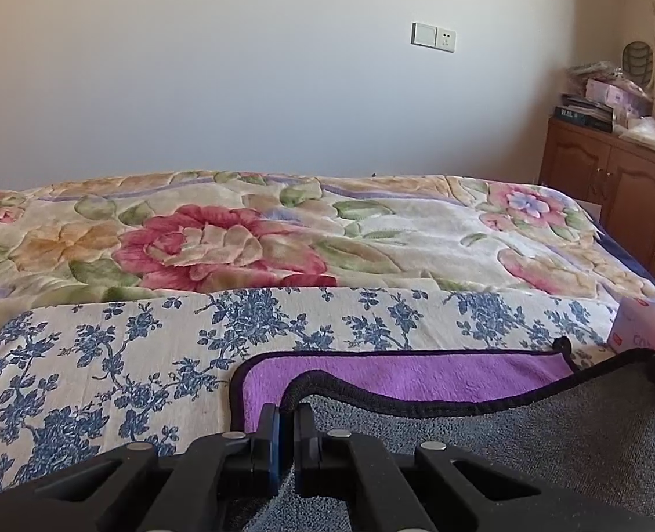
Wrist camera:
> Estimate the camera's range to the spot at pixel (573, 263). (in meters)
0.615 metres
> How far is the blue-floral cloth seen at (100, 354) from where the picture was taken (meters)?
0.277 metres
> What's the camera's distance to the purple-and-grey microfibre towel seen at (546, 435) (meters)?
0.189 metres
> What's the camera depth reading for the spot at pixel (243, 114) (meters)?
1.377 metres
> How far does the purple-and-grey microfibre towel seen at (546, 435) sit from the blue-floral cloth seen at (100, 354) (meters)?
0.292 metres
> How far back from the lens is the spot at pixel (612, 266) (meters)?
0.628 metres
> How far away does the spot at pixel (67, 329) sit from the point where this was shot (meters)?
0.298 metres
